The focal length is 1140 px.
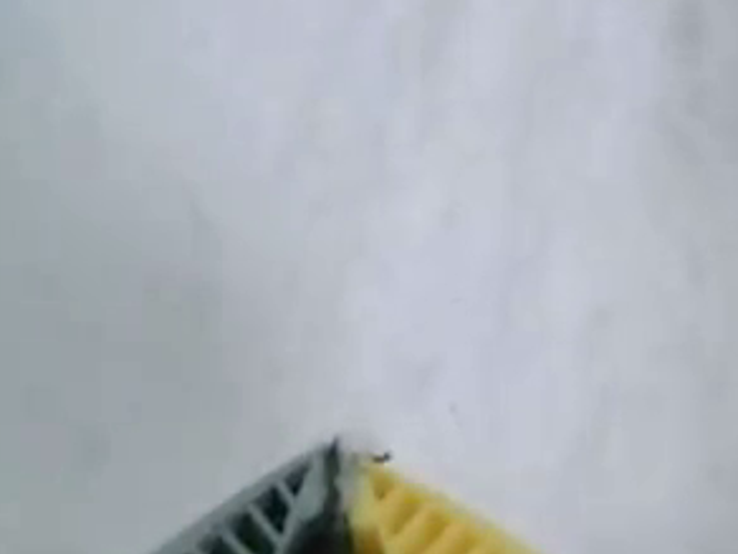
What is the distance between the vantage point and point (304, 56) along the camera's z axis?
0.197 metres

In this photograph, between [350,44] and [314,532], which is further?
[350,44]

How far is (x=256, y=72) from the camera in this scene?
19.8 centimetres

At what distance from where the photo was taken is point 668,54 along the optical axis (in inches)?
7.38

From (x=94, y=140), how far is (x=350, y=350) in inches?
2.29

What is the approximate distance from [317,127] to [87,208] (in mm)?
42

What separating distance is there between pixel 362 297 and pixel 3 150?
0.069 meters

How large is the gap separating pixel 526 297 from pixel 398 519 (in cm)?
7.0

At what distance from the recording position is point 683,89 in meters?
0.186

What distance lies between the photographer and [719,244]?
0.593 feet

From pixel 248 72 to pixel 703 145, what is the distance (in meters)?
0.078

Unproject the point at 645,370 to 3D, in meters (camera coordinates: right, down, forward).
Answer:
(0.044, 0.015, 0.179)

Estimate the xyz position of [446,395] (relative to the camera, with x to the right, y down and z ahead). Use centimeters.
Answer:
(1.2, 1.9, 18.4)

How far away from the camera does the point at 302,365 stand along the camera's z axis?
0.188 meters

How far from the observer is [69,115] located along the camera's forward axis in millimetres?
202

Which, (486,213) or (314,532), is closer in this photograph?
(314,532)

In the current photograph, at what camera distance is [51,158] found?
201 mm

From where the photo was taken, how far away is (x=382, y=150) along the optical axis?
0.631 feet

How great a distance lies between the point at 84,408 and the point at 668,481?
0.316 ft

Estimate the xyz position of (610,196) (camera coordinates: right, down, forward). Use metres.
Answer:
(0.039, -0.013, 0.185)
